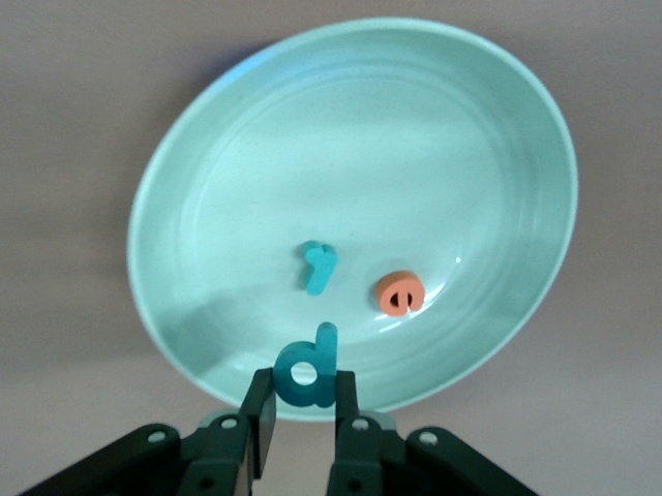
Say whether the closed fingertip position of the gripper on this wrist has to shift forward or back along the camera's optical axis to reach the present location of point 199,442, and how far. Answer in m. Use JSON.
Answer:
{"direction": "back", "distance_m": 0.049}

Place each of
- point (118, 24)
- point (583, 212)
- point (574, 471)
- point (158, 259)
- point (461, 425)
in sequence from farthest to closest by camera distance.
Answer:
point (574, 471) > point (461, 425) > point (583, 212) > point (158, 259) > point (118, 24)

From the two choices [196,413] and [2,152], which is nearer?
[2,152]

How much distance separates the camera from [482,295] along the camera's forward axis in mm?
222

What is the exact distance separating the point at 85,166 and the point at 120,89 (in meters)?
0.035

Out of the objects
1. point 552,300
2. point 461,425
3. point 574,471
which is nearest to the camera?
point 552,300

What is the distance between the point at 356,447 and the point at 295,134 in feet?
0.379

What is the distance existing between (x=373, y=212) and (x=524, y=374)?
0.610 ft

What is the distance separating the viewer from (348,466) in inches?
3.67

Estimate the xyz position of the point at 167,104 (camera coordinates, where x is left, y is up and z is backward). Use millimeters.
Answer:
(64, 56, -153)

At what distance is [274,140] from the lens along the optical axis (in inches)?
6.30

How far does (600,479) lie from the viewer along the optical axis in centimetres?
39.7

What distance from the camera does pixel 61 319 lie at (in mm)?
191

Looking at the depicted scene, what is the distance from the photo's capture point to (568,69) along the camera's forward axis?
7.01 inches

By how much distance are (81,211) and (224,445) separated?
0.119m

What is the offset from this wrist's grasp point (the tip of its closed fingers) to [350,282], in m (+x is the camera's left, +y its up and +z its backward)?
(-0.019, 0.043, -0.042)

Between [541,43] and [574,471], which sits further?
[574,471]

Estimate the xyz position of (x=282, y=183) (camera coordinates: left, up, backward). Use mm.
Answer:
(22, 28, -171)

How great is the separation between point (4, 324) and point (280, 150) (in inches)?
6.09

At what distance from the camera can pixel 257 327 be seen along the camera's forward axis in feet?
0.674

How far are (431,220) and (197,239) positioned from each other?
0.110 meters

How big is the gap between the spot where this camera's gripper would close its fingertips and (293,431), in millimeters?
120

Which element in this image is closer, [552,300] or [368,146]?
[368,146]

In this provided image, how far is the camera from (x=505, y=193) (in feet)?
0.630

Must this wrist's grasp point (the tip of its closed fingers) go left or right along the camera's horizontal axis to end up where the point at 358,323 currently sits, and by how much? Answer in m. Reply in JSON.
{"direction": "right", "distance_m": 0.024}

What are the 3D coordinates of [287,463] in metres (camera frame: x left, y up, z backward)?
(0.033, -0.152, -0.282)

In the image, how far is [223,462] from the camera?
95mm
